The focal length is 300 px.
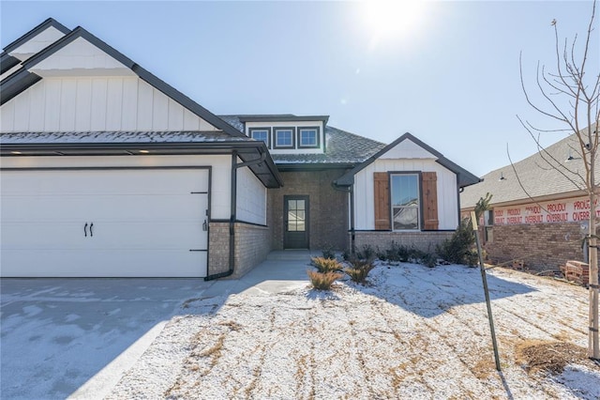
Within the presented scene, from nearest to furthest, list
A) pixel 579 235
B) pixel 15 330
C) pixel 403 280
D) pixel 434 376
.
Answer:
pixel 434 376 → pixel 15 330 → pixel 403 280 → pixel 579 235

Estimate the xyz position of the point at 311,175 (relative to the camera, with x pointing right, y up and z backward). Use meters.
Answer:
(0.45, 0.95, -11.41)

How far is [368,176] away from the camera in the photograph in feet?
30.7

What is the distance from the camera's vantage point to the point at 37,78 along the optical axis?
279 inches

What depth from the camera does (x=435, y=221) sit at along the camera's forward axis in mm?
9047

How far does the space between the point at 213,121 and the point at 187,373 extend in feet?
18.1

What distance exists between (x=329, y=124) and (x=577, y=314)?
11.0 metres

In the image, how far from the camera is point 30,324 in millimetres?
3596

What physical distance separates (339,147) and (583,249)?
790 centimetres

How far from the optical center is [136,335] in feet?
10.7

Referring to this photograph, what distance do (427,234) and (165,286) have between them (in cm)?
733

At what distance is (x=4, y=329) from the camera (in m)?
3.46

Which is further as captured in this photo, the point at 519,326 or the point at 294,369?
the point at 519,326

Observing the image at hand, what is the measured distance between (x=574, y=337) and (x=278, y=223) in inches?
350

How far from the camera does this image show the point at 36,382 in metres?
2.39

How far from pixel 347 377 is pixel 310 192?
9065 millimetres

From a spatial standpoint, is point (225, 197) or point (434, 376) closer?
point (434, 376)

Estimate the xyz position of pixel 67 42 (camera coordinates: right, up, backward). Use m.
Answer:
(-5.41, 3.65, -6.93)

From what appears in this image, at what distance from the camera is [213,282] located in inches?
229

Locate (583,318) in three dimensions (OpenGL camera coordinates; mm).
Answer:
(3852, -1611, -4055)

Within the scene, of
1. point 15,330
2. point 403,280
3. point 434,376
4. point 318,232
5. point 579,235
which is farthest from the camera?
point 318,232

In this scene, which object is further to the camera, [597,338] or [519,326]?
[519,326]

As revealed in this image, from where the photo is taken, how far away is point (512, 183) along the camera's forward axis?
12516 millimetres
